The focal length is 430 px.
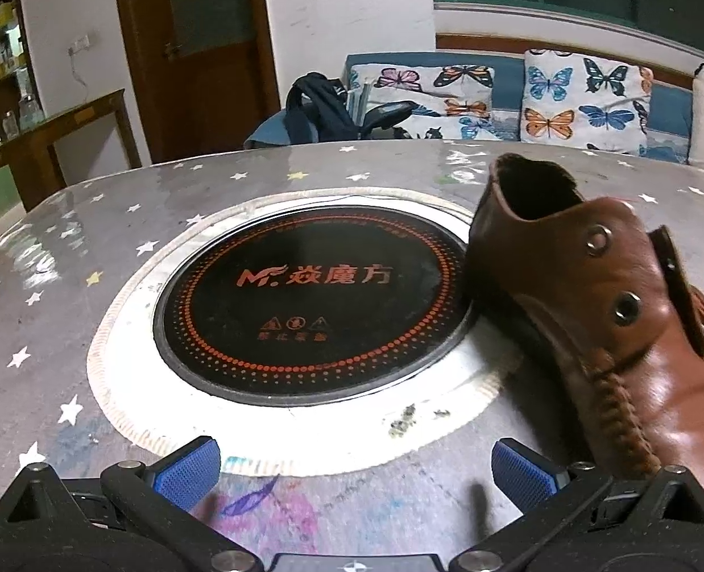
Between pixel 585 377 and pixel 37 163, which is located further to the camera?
pixel 37 163

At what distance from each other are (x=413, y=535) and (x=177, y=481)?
93 millimetres

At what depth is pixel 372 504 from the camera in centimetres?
15.6

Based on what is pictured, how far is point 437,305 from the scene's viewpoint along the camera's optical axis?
0.267m

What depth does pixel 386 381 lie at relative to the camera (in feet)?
0.706

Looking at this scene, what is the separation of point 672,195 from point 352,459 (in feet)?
1.624

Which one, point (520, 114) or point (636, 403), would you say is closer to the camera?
point (636, 403)

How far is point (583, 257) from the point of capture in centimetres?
14.6

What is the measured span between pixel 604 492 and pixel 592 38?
280.7 centimetres

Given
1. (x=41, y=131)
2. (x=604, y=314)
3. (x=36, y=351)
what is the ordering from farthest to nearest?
(x=41, y=131)
(x=36, y=351)
(x=604, y=314)

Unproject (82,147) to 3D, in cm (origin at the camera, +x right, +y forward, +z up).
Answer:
(-175.2, 226.5, 96.7)

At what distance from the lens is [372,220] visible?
374 millimetres

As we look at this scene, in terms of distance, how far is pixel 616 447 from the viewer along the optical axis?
123 millimetres

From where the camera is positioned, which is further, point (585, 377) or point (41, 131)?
point (41, 131)

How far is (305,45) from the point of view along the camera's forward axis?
1850 mm

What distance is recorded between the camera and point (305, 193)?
17.13 inches

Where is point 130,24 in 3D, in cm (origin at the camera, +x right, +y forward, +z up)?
(-123.0, 180.7, 152.2)

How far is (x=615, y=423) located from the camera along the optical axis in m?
0.126

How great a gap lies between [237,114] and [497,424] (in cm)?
250.1

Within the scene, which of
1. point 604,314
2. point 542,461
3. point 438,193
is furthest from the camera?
point 438,193

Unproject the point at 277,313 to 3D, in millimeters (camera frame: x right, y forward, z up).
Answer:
(-49, 276, -17)

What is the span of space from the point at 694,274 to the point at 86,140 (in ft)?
9.716

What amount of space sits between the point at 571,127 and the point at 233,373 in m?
1.782
